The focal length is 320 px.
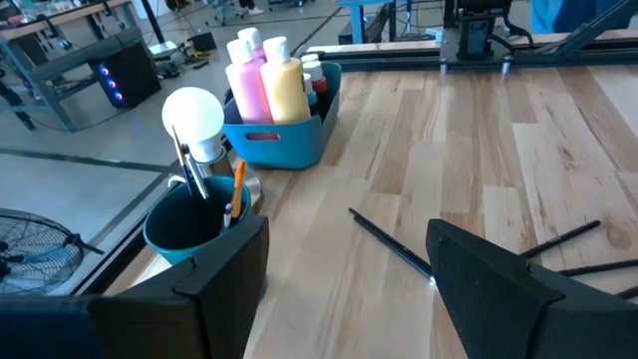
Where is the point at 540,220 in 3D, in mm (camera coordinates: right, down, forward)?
(218, 38, 317)

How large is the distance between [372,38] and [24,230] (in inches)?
74.78

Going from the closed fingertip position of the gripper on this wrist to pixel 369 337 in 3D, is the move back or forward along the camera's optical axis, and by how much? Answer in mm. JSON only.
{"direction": "forward", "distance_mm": 146}

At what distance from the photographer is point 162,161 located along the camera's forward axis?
2.265m

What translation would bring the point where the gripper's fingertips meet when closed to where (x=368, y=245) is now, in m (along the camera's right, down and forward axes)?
(0.038, 0.045, 0.217)

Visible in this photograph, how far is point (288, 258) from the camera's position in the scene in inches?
12.91

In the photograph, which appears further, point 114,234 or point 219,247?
point 114,234

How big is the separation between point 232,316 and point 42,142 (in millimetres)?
3744

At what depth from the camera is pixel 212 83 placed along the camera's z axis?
3.348 meters

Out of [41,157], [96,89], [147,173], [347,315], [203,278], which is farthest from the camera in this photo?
[96,89]

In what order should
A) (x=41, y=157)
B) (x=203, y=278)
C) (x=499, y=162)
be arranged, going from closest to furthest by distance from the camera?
(x=203, y=278) → (x=499, y=162) → (x=41, y=157)

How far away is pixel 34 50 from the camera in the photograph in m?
2.926

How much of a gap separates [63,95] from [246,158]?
3.646 metres

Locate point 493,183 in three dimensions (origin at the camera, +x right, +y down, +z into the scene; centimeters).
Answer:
(19.8, 0.2, 36.7)

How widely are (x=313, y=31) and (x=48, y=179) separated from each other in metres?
3.038

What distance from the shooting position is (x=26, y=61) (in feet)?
8.899

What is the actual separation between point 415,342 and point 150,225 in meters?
0.220

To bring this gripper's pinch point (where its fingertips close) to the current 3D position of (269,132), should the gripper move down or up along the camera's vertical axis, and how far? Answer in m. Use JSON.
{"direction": "up", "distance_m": 0.081}

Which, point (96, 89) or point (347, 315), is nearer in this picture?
point (347, 315)

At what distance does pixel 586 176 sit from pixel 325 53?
23.12 inches

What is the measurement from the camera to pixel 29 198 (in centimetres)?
215.4

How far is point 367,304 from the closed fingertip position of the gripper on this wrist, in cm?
19.0

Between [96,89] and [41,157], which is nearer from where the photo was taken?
[41,157]

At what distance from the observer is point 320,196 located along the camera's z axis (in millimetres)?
395

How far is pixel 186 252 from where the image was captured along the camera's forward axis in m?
0.212

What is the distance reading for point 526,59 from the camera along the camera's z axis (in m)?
0.574

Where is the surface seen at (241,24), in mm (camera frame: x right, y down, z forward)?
(-1172, -2332, 4748)
